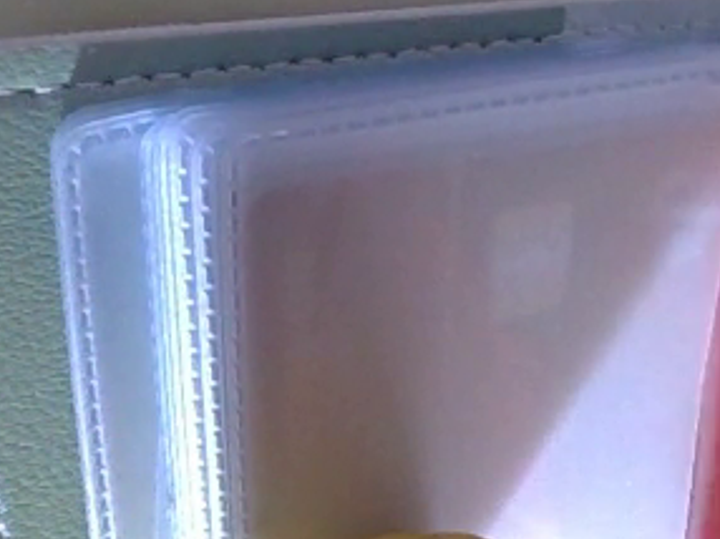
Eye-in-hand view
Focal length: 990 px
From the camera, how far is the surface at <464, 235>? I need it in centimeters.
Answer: about 8.2 centimeters
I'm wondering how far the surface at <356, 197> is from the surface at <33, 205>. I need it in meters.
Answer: about 0.024 meters
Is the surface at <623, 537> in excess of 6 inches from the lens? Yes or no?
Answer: no
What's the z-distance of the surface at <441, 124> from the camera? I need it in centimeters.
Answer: about 7.7 centimeters
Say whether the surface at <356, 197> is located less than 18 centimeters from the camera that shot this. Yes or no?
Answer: yes
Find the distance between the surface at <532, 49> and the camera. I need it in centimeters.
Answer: about 8.8 centimeters
